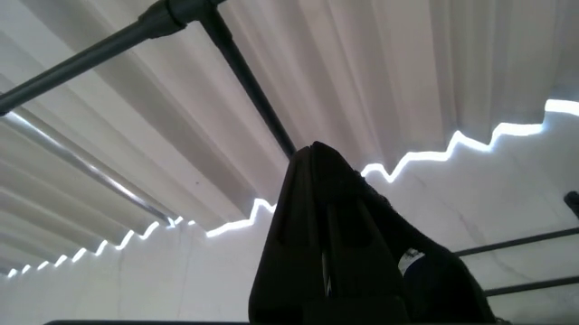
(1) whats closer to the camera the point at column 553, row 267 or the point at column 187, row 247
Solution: The point at column 553, row 267
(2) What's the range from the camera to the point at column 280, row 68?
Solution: Roughly 94.3 cm
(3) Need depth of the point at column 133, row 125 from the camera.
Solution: Roughly 103.3 cm
